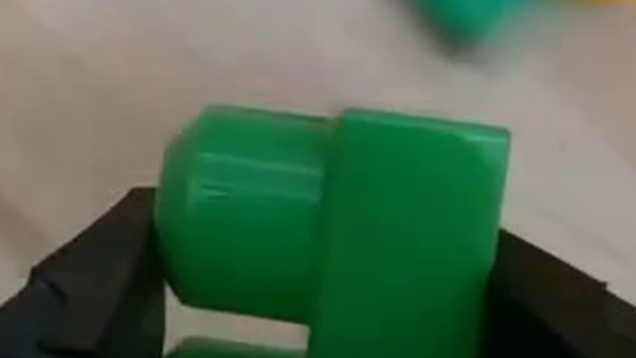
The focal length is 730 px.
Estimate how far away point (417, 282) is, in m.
0.08
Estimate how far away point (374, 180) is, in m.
0.08
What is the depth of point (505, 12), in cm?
19.4
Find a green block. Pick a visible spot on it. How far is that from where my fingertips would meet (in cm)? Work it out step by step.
Where the fingertips would meet: pixel (307, 216), depth ≈ 10.9 cm
Green block: pixel (331, 273), depth ≈ 8.0 cm
Forward = object depth - fingertip depth = 8.0 - 10.9 = -2.9 cm
Right of the fingertips ≈ 0.0 cm
Down from the fingertips ≈ 0.1 cm
Distance = √(forward² + right² + down²) = √((-2.9)² + 0.0² + 0.1²) = 2.9 cm
